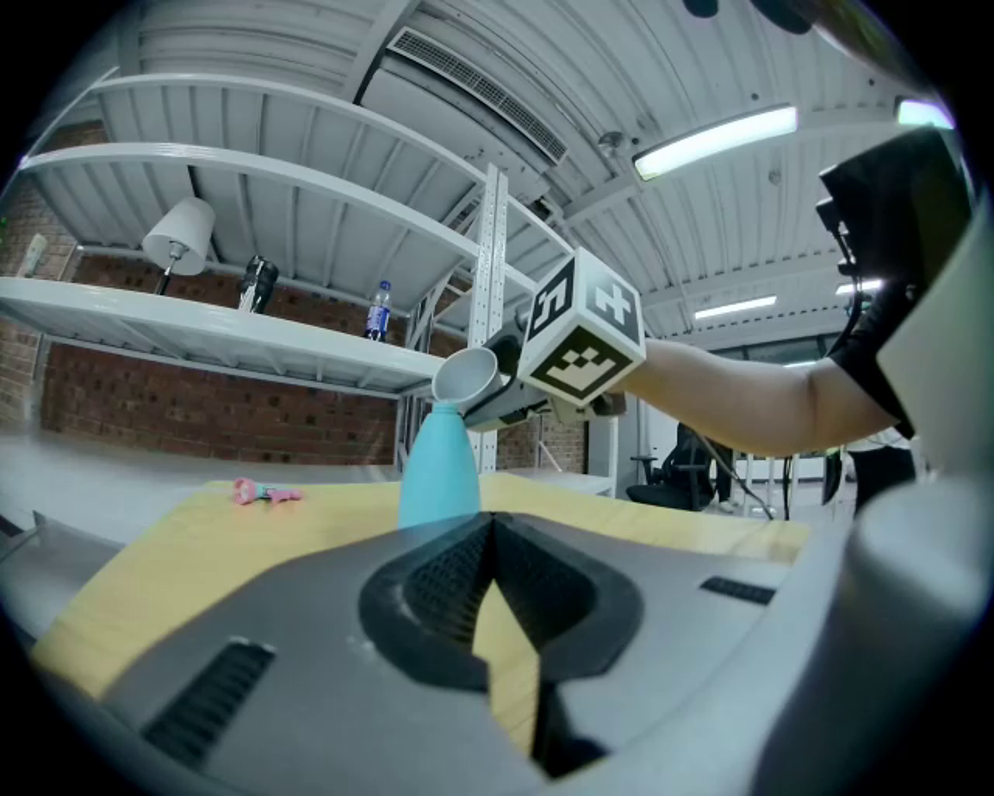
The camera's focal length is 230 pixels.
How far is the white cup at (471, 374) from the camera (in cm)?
25.9
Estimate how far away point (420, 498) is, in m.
0.193
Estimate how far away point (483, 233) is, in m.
0.720
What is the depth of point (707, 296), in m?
2.669
